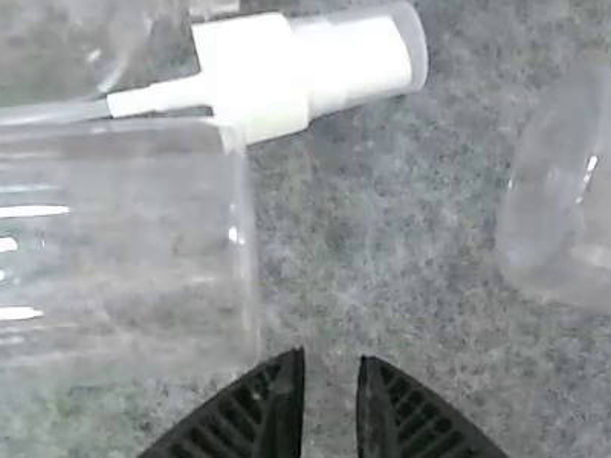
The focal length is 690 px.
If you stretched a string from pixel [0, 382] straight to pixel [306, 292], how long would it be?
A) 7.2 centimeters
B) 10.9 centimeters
A) 7.2 centimeters
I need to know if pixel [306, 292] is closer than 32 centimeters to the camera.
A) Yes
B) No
A) Yes
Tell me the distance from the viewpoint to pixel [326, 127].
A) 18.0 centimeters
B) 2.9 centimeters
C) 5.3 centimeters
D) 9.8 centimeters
A) 18.0 centimeters
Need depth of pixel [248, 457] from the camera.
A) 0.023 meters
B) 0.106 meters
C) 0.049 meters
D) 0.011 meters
B) 0.106 meters
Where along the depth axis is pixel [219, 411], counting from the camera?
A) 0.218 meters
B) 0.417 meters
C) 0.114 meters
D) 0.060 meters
C) 0.114 meters
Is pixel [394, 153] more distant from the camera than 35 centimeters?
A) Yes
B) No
B) No
